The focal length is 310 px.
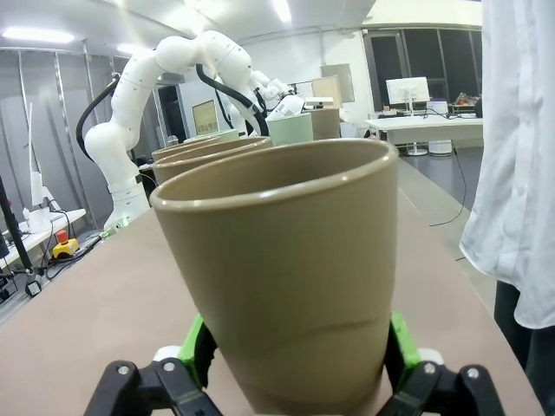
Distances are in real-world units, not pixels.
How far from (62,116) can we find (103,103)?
0.902m

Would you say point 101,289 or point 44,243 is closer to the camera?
point 101,289

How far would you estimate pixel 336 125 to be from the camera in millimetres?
718

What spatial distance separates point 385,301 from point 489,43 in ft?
1.613

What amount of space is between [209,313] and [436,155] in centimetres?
515.8

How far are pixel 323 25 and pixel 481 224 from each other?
19.367 ft

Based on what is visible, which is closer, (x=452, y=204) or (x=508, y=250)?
(x=508, y=250)

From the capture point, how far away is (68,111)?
3.166 metres

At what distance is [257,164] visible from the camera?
125mm

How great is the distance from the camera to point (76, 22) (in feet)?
8.909

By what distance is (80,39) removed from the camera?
3150 millimetres

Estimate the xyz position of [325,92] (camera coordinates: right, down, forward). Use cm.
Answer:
(37.1, -97.9, 223.3)

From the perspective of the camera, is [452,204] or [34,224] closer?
[34,224]

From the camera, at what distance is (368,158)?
0.103 meters

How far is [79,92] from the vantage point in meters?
3.331

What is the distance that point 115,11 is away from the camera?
2850 mm

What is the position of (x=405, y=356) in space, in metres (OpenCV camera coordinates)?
(0.043, 0.046, 0.091)

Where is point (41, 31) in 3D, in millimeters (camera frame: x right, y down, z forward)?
(-2892, -2296, 2460)

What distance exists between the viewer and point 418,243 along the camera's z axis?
1.165ft

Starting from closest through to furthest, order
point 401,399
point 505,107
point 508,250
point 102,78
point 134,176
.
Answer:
point 401,399, point 505,107, point 508,250, point 134,176, point 102,78

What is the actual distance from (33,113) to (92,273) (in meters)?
3.556

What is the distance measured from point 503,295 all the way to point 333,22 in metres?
5.889

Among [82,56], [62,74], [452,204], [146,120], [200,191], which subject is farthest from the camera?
[146,120]
